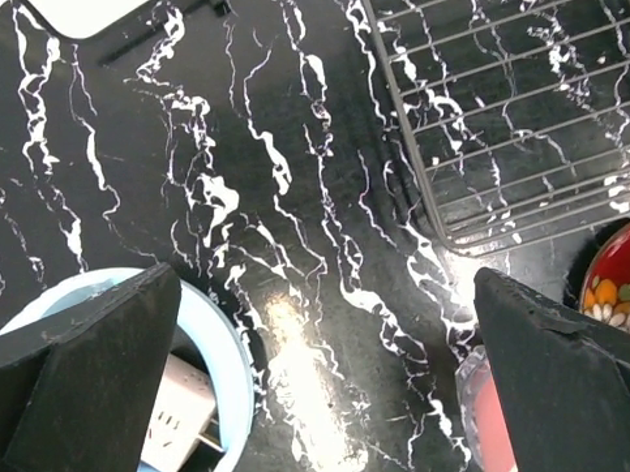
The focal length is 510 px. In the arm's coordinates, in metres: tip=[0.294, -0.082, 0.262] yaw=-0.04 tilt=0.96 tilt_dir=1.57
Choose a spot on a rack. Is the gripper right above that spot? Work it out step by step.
Rack: at (556, 63)
Where the gripper would land: (349, 265)
Offset right in the image ≈ 0.163 m
Offset up in the image ≈ 0.162 m
Image right, in the arm's axes = (cos(yaw), sin(yaw)) = (cos(-0.04), sin(-0.04)) = (0.999, -0.040)
Image up, in the arm's axes = (-sin(yaw), cos(yaw)) = (0.040, 0.999)
Move = offset right × image right + offset up × image up = 0.163 × (0.999, -0.040) + 0.162 × (0.040, 0.999) = (0.169, 0.155) m
Target = tip + move = (0.294, -0.082) + (0.169, 0.155) = (0.463, 0.073) m
Distance to move = √(0.169² + 0.155²) = 0.229 m
Lined up (within 0.02 m)? 0.229 ≥ 0.02, so no
